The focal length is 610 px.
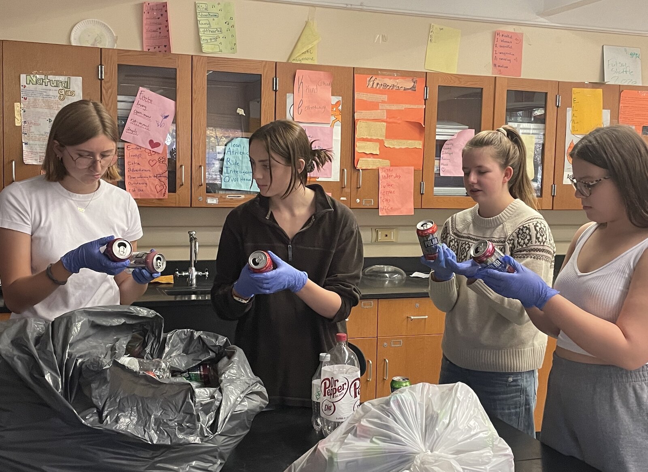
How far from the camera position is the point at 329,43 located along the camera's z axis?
346 centimetres

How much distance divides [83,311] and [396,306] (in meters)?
2.04

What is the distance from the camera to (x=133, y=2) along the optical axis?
318 cm

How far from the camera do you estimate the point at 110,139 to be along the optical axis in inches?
68.7

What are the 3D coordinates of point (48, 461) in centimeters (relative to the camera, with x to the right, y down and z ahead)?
(-49, 40, 109)

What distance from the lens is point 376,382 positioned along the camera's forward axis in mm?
3117

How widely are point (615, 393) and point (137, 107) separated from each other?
95.1 inches

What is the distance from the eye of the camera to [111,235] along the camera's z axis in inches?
71.1

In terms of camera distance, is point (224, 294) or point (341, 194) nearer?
point (224, 294)

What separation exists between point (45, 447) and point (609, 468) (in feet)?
3.80

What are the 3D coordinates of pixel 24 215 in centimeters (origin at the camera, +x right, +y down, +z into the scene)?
(-81, -6, 167)

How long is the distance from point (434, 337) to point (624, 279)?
1.85 m

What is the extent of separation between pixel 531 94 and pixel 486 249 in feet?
7.76

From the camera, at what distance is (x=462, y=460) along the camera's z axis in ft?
3.09

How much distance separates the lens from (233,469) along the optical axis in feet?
3.95

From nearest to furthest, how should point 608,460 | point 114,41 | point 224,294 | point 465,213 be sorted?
1. point 608,460
2. point 224,294
3. point 465,213
4. point 114,41

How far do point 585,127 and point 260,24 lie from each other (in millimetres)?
1940

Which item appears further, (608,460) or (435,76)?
(435,76)

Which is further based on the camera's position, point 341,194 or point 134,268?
point 341,194

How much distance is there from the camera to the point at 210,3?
3273mm

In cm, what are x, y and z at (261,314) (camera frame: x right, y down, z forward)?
(-18, 22, 175)

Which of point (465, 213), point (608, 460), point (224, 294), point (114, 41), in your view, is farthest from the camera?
point (114, 41)

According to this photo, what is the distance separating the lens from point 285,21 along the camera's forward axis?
11.1 feet
